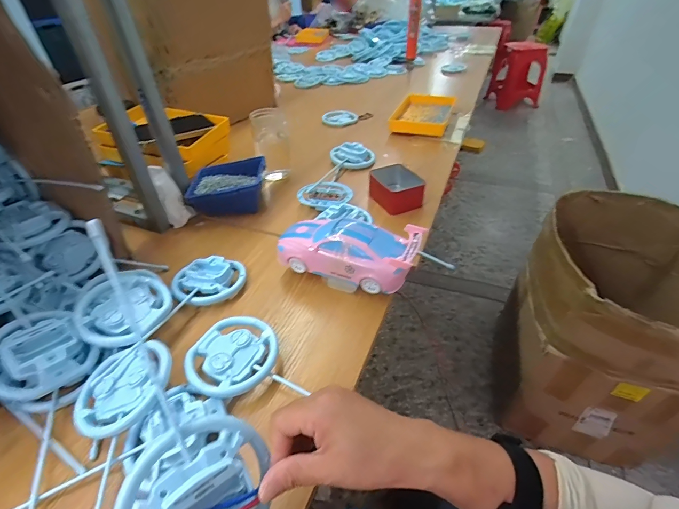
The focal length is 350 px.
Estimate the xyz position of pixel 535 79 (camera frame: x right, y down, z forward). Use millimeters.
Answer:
(1044, -933, 1885)

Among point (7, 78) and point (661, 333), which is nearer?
point (7, 78)

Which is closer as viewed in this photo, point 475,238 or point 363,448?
point 363,448

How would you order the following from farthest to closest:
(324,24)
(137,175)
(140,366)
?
(324,24), (137,175), (140,366)

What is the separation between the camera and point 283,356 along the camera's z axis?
17.68 inches

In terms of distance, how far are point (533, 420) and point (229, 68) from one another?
1.379 m

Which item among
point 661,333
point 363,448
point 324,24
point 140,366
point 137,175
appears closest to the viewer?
point 363,448

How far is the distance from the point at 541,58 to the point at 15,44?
1.977m

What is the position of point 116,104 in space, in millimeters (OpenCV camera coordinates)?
(-320, -215, 506)

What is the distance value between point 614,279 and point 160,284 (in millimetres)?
1212

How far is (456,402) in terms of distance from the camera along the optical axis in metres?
1.139

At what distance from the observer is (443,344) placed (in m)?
1.276

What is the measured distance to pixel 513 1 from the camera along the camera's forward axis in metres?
2.196

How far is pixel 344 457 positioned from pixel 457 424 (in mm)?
1033

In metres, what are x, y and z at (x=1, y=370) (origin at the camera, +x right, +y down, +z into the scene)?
(-0.364, 0.125, 0.381)

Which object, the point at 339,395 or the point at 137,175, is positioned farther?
the point at 137,175

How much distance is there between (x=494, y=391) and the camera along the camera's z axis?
117.4cm

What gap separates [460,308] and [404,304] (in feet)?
0.721

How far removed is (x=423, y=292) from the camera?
4.735ft

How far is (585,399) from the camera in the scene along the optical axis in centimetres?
85.8

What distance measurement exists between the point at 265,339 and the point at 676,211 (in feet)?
3.351

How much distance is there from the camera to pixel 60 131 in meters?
0.454

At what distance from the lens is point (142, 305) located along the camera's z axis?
0.447 metres
